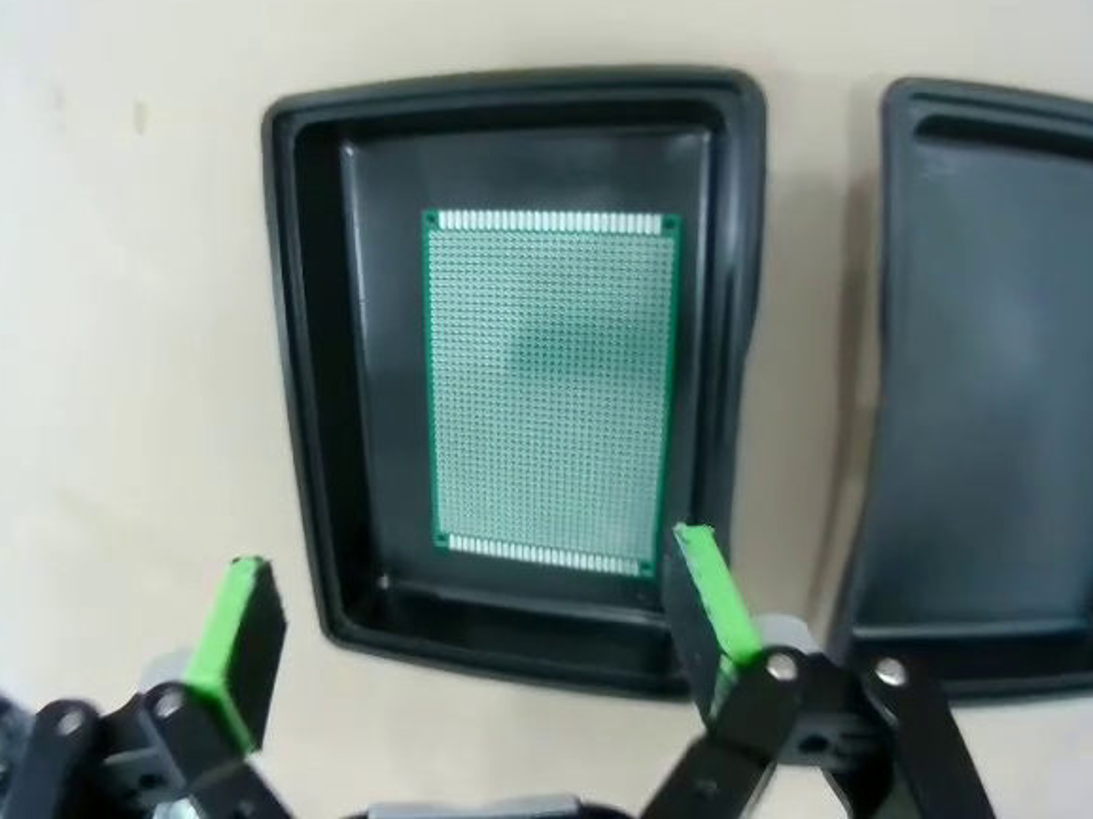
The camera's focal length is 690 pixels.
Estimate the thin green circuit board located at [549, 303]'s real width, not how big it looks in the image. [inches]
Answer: About 3.1 in.
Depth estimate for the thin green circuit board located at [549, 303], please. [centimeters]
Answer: About 20.6 cm.
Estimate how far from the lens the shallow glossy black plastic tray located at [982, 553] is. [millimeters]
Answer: About 186 mm.
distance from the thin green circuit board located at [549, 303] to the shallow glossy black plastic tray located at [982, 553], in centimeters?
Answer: About 16.8 cm.
